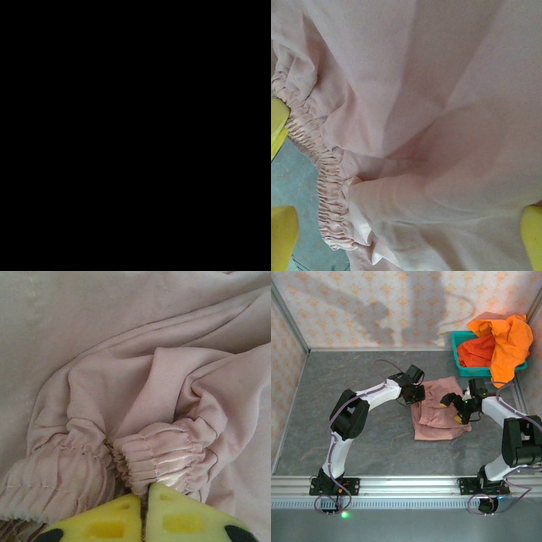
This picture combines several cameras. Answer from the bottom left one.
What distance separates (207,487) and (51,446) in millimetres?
74

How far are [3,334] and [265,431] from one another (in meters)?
0.131

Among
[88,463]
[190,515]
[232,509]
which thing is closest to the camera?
[190,515]

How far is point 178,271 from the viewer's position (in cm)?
11.0

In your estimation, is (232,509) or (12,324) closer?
(12,324)

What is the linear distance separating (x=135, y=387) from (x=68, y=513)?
5.6cm

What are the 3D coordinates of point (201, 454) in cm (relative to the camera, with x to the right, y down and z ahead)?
(2.8, 2.0, 10.4)

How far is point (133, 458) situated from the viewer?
0.091m

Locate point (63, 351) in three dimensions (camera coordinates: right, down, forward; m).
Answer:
(-0.031, -0.024, 0.109)

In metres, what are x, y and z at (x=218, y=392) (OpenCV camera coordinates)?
(0.037, -0.006, 0.111)

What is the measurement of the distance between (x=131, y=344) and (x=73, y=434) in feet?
0.152

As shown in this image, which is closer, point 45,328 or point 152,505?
point 152,505

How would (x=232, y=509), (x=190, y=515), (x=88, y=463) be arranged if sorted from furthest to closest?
1. (x=232, y=509)
2. (x=88, y=463)
3. (x=190, y=515)

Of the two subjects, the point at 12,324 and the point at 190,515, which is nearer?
the point at 190,515

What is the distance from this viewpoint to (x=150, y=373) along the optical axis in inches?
4.11

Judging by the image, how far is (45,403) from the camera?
0.107 m

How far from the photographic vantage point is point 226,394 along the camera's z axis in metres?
0.111

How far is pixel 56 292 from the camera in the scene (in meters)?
0.103

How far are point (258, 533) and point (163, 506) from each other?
96 millimetres

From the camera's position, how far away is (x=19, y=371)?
10.6cm

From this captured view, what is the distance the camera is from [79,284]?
104 millimetres

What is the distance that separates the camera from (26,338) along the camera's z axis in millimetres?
104
